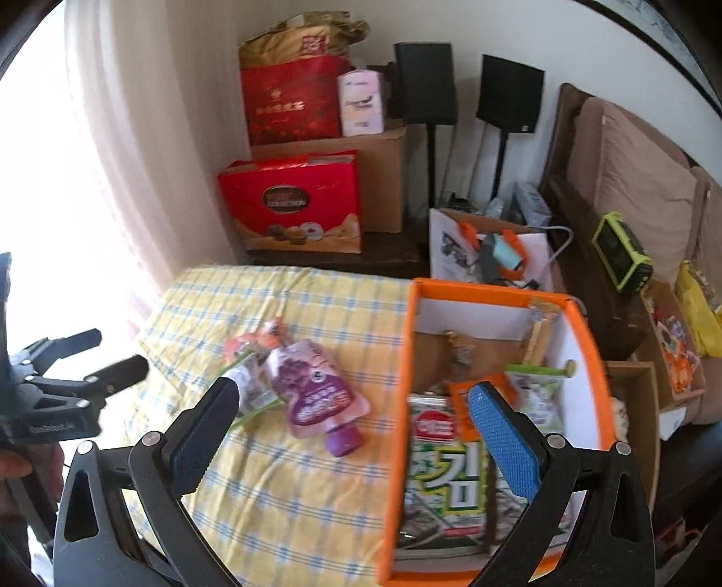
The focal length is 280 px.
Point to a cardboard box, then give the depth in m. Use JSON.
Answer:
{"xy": [383, 180], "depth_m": 0.602}

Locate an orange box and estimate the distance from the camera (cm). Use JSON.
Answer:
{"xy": [404, 361], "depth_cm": 19.6}

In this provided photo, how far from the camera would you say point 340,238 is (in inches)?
25.27

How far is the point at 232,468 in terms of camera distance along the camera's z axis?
0.21 m

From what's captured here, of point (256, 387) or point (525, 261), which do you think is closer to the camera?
point (256, 387)

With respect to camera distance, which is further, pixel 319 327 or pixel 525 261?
pixel 525 261

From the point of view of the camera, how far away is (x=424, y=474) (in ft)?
0.60

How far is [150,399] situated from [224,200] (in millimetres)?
500

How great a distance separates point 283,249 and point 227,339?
41.7cm

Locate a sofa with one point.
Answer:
(631, 180)

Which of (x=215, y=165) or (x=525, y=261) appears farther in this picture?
(x=525, y=261)

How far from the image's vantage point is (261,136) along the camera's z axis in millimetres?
560

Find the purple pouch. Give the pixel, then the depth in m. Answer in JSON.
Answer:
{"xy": [316, 388], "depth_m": 0.246}

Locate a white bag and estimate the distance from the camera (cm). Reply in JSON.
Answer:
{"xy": [539, 400], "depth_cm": 19.7}

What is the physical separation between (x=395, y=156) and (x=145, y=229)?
51.5 cm

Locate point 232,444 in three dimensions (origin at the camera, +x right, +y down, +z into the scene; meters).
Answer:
(-0.117, 0.139, 0.225)

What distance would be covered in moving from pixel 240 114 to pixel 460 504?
0.77 meters

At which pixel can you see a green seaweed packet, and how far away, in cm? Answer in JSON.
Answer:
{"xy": [446, 469], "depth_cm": 18.7}

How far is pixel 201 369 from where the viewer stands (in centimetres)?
28.4

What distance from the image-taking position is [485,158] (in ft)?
2.57

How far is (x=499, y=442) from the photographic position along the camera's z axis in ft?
0.25

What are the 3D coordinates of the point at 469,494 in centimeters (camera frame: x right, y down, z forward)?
(9.3, 15.6, 16.8)

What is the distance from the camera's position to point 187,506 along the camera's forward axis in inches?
6.91
